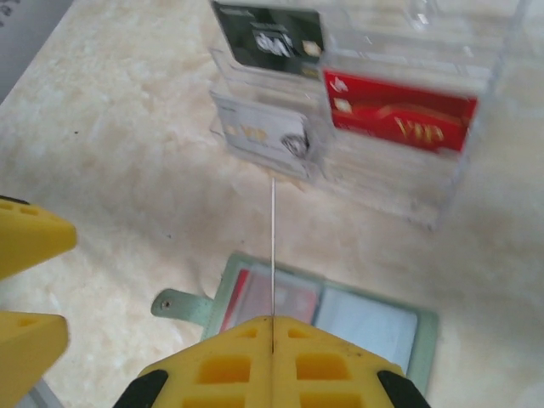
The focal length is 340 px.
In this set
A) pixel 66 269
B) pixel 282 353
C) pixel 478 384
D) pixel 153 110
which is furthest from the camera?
pixel 153 110

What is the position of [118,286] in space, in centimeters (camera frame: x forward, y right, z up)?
(31.4, -14.5, -7.5)

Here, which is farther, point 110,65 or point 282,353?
point 110,65

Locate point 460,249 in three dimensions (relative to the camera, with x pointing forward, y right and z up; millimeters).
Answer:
(219, 124, -28)

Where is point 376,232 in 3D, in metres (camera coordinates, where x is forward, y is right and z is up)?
(0.243, 0.075, -0.018)

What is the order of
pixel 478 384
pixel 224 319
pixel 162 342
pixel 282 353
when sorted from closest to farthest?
pixel 282 353 < pixel 478 384 < pixel 224 319 < pixel 162 342

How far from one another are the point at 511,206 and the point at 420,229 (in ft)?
0.189

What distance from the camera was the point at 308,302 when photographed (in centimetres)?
23.6

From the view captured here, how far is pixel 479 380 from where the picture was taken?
0.193 meters

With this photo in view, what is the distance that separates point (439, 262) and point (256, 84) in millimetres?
231

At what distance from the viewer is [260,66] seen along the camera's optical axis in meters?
0.265

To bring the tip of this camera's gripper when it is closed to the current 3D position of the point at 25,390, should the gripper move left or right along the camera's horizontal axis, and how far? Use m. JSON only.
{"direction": "left", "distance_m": 0.086}

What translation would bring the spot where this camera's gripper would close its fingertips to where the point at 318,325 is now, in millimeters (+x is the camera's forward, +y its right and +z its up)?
(135, 31, -45)

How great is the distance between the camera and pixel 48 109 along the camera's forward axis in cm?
46.2

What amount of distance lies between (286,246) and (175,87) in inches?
9.17

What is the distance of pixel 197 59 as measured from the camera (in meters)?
0.379

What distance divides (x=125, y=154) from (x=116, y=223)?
0.266 ft

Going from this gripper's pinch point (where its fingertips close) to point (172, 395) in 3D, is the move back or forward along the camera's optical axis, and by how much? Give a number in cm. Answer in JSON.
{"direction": "back", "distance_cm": 3.7}

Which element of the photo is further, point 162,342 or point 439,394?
point 162,342

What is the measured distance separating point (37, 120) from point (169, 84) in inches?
8.90

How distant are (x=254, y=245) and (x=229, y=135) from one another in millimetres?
100

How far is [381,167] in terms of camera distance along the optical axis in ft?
0.828

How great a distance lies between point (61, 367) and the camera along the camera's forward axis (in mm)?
307

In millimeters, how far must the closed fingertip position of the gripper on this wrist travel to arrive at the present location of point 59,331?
87

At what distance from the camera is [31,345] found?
11.5cm

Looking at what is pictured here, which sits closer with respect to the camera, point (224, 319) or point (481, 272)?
point (481, 272)

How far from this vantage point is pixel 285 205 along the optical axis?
10.92 inches
